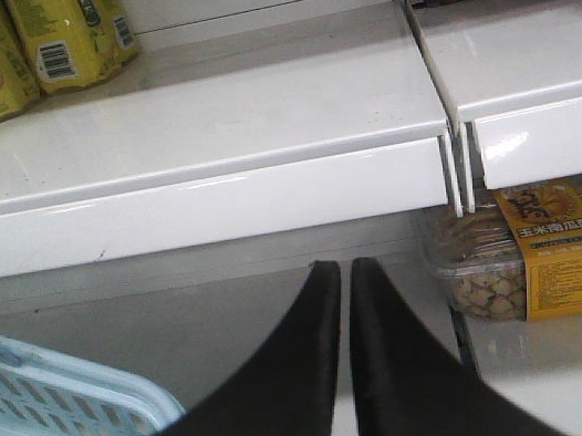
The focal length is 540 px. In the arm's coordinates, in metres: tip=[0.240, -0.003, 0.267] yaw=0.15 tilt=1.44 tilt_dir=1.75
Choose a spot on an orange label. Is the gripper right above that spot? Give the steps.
Orange label: at (552, 247)
Spot straight below the gripper: below the picture
Gap right in the picture ~ 0.140 m
Gap up in the picture ~ 0.284 m
Picture right, in the arm's axes = (cos(yaw), sin(yaw)) = (cos(0.15), sin(0.15)) = (0.989, 0.149)
Picture up, in the arm's axes = (-sin(yaw), cos(yaw)) = (-0.149, 0.989)
Move = gap right * picture right + gap up * picture up = 0.140 * (0.989, 0.149) + 0.284 * (-0.149, 0.989) = (0.096, 0.302) m
New position = tip + move = (0.240, -0.003) + (0.096, 0.302) = (0.336, 0.299) m
Length of the move = sqrt(0.096**2 + 0.302**2) = 0.317 m
Lined up (within 0.02 m)? 0.317 >= 0.02, so no
